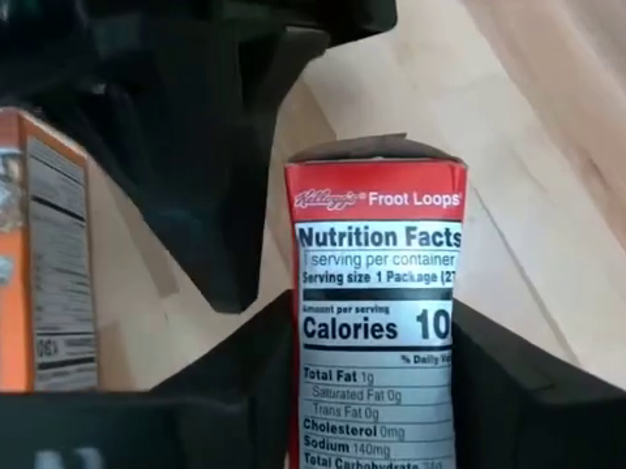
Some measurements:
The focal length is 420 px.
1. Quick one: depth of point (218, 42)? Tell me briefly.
Roughly 8.3 cm.
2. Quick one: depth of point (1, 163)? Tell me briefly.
Roughly 14.4 cm.
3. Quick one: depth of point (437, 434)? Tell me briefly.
Roughly 8.1 cm.
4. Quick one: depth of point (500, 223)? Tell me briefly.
Roughly 17.7 cm.
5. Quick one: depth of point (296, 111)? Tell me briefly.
Roughly 19.1 cm.
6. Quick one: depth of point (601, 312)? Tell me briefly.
Roughly 16.7 cm.
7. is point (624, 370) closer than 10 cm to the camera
Nope
